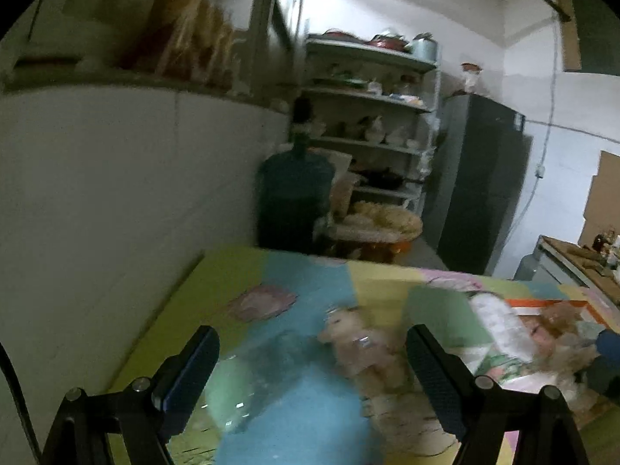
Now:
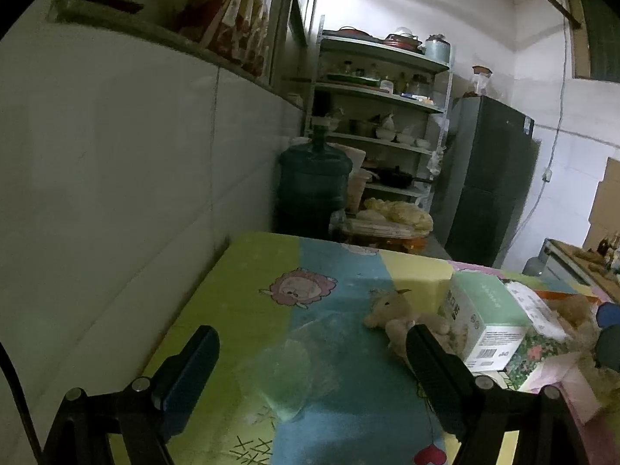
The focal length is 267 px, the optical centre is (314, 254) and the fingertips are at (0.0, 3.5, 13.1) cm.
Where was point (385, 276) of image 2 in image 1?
[348, 289]
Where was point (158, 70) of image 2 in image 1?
[107, 110]
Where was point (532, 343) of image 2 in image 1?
[493, 363]
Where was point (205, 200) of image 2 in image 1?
[174, 217]
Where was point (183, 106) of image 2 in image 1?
[139, 136]
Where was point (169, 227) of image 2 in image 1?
[135, 249]
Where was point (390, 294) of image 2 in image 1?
[342, 311]
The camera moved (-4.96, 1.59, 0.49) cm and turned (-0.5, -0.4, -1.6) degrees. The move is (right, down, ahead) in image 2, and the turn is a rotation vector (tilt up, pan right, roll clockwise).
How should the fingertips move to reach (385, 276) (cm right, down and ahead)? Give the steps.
In image 1: (348, 289)
Lens distortion: small
Corrected for the turn = (348, 289) rotated by (0.5, 0.4, 1.6) degrees = (349, 288)
Parallax in x = 349 - 385 = -36 px
Pixels from centre = 349 - 314 = 35 px
Depth = (focal length * move right - pixels from centre * move ahead) / parallax = (267 * (-4.96) - 35 * 0.49) / (-36) = (-1324.32 - 17.15) / (-36) = -1341.47 / (-36) = 37.3 cm
Right of the camera: about 10.2 cm
Down from the camera: about 3.2 cm
Offset = (right, down, depth) - fingertips = (10.2, 3.2, 37.3) - (0.0, 3.5, 13.1) = (10.2, -0.3, 24.2) cm
Would closing now pinch that exact spot? no
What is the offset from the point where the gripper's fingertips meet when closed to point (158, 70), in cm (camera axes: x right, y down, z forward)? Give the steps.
In image 1: (107, 110)
Lens distortion: too large to triangulate
Depth by eye: about 14.9 cm
Right of the camera: about -12.7 cm
Down from the camera: about -14.8 cm
Offset = (right, down, depth) - fingertips = (-12.7, -14.8, 14.9) - (0.0, 3.5, 13.1) = (-12.7, -18.3, 1.8) cm
Would closing now pinch that exact spot? no
